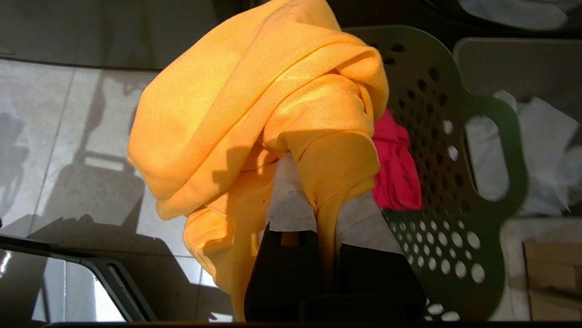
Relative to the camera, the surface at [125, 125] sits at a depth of 664 millimetres.
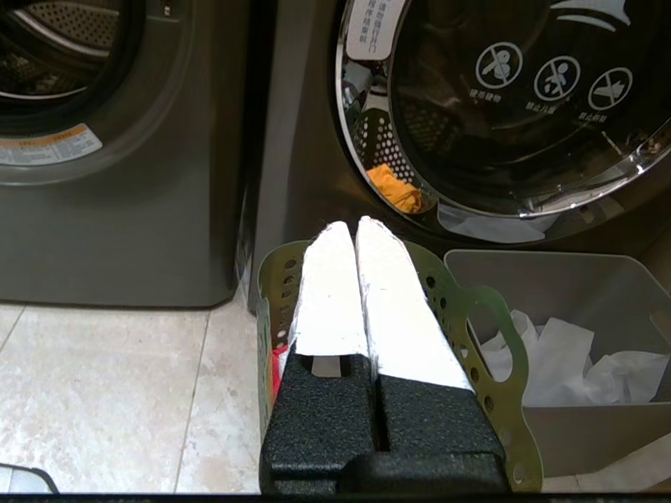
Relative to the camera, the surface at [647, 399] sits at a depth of 695 millimetres.
